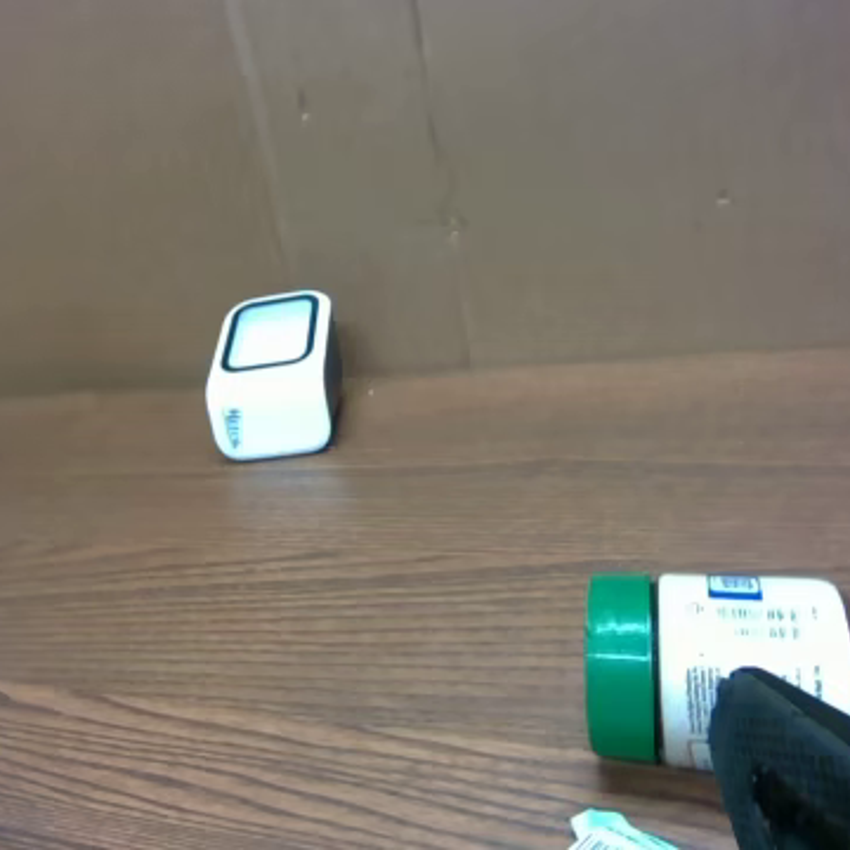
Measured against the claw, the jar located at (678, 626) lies right.
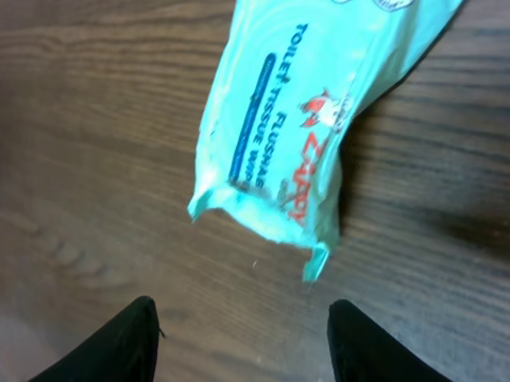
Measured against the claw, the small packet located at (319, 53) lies right.
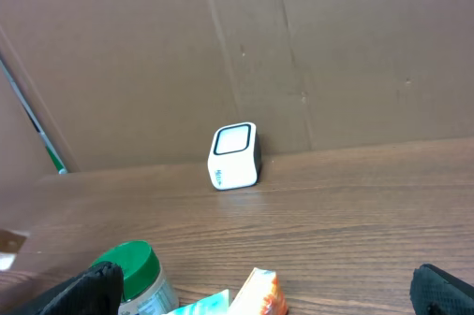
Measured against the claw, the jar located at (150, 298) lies left.
